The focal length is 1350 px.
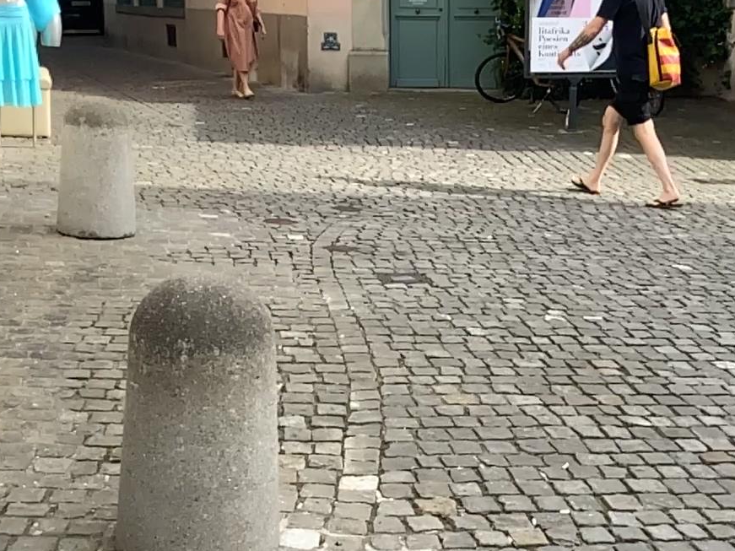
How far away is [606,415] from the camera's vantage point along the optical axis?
14.6ft

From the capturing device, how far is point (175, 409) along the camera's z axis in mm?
3050

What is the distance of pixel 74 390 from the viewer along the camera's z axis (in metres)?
4.47

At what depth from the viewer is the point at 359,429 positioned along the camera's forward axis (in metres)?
4.22

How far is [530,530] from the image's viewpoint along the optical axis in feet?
11.4

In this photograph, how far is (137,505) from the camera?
3135mm
